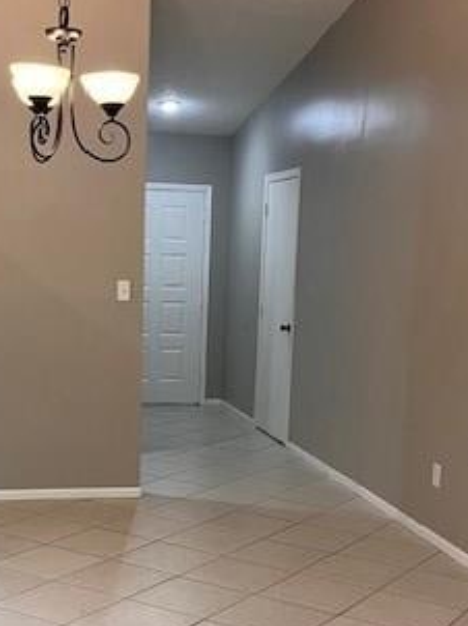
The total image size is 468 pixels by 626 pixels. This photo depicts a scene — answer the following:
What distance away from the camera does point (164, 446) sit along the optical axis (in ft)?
23.2

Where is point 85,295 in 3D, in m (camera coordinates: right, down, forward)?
(-0.82, -0.09, 5.16)

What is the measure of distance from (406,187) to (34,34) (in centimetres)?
210

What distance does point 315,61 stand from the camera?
6.76 metres

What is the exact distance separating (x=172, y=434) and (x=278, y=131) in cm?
255

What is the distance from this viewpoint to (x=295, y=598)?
3.78 meters

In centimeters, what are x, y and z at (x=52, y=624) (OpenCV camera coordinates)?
(-68, 117, 332)

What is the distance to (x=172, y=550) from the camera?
4.35m

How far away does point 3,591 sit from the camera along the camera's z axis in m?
3.65

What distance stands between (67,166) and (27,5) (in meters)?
0.82

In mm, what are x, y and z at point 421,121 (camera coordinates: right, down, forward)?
(944, -952, 4987)

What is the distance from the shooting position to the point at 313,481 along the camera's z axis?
19.6 ft

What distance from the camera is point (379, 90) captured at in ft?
18.3

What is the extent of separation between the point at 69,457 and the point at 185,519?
793 millimetres

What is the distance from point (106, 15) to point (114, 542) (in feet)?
9.01

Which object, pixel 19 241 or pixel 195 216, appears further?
pixel 195 216

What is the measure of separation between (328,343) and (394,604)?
2.63 metres

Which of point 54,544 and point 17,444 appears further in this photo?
point 17,444

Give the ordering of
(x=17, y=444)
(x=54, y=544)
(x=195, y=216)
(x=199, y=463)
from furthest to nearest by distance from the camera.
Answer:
(x=195, y=216) → (x=199, y=463) → (x=17, y=444) → (x=54, y=544)

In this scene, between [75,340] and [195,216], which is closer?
[75,340]

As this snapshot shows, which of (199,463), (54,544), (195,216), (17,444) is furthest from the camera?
(195,216)

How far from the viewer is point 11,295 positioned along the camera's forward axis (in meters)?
5.05

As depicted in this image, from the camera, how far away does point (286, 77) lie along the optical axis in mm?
7450
